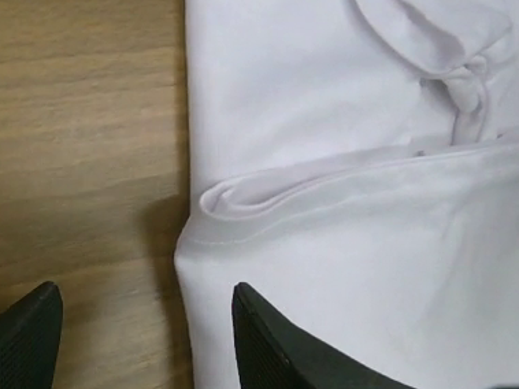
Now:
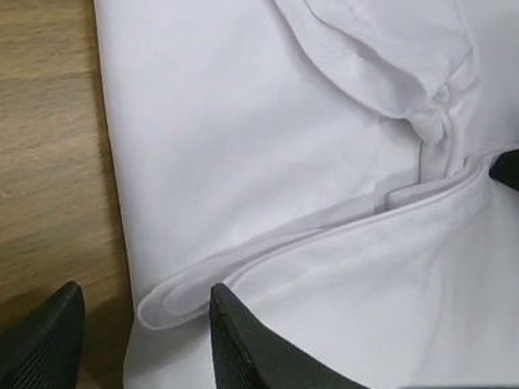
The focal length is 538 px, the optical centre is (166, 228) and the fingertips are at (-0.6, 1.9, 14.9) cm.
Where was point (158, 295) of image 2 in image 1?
[216, 192]
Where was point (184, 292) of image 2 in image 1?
[234, 193]
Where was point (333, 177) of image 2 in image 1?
[375, 121]
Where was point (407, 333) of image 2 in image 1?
[425, 275]
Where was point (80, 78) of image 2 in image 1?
[167, 1]
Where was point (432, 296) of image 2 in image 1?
[450, 243]
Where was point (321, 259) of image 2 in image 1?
[359, 188]
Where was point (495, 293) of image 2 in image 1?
[512, 261]
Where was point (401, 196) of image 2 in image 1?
[434, 151]
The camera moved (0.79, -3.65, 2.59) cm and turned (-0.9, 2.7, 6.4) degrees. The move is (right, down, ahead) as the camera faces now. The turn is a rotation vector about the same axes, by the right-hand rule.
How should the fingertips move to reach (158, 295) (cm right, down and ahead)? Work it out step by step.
Same point in image 1: (216, 192)
Lens distortion: small
Corrected for the turn = (216, 192) rotated by (0.9, -2.7, -6.4) degrees = (186, 180)
Parallax in y = 180 - 295 = -115 px
Pixels from centre = 180 - 228 = -48 px
Depth = (focal length · move down - pixels from centre · move ahead) / parallax = (538 · (-3.65) - (-48) · 2.59) / (-115) = (-1963.7 - (-124.32)) / (-115) = -1839.38 / (-115) = 16.0 cm
Right of the camera = (x - centre x) · depth / focal length = (158 - 166) · 16.0 / 538 = -0.2 cm
Down from the camera = (y - centre y) · depth / focal length = (295 - 228) · 16.0 / 538 = 2.0 cm
From the fingertips = (right, down, depth) - fingertips = (-0.2, 2.0, 16.0) - (-0.6, 1.9, 14.9) = (0.4, 0.1, 1.1) cm
Would closing now pinch that exact spot? maybe
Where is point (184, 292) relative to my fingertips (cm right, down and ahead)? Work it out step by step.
Same point in image 1: (234, 193)
Lens distortion: small
Corrected for the turn = (234, 193) rotated by (0.9, -2.7, -6.4) degrees = (204, 179)
Parallax in y = 179 - 292 = -113 px
Pixels from centre = 179 - 228 = -49 px
Depth = (focal length · move down - pixels from centre · move ahead) / parallax = (538 · (-3.65) - (-49) · 2.59) / (-113) = (-1963.7 - (-126.91)) / (-113) = -1836.79 / (-113) = 16.3 cm
Right of the camera = (x - centre x) · depth / focal length = (184 - 166) · 16.3 / 538 = 0.5 cm
Down from the camera = (y - centre y) · depth / focal length = (292 - 228) · 16.3 / 538 = 1.9 cm
From the fingertips = (right, down, depth) - fingertips = (0.5, 1.9, 16.3) - (-0.6, 1.9, 14.9) = (1.1, 0.0, 1.4) cm
Would closing now pinch that exact spot? maybe
